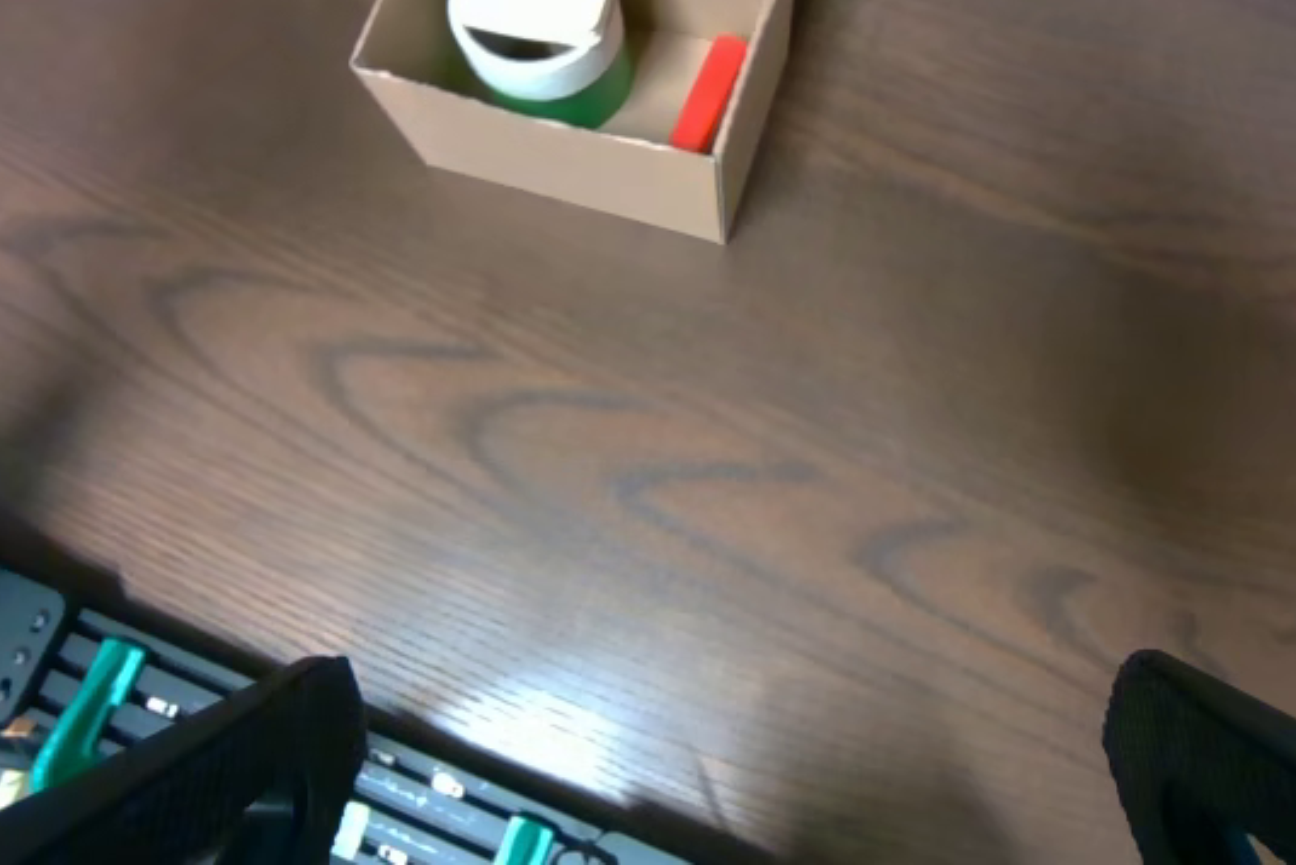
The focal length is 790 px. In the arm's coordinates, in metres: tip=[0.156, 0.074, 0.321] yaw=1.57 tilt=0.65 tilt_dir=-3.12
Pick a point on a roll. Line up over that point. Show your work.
Roll: pixel (551, 81)
Spot straight below the gripper: (744, 629)
Error right in the image ~ -0.102 m
Error up in the image ~ 0.281 m
Image right, in the arm's axes = (cos(yaw), sin(yaw)) = (cos(1.57), sin(1.57)) = (0.001, 1.000)
Image up, in the arm's axes = (-sin(yaw), cos(yaw)) = (-1.000, 0.001)
Move = error right * image right + error up * image up = -0.102 * (0.001, 1.000) + 0.281 * (-1.000, 0.001) = (-0.281, -0.102) m
New position = tip + move = (0.156, 0.074) + (-0.281, -0.102) = (-0.125, -0.028) m
Distance to move = sqrt((-0.281)**2 + (-0.102)**2) = 0.299 m
Lined up already (within 0.02 m)? 0.299 >= 0.02, so no
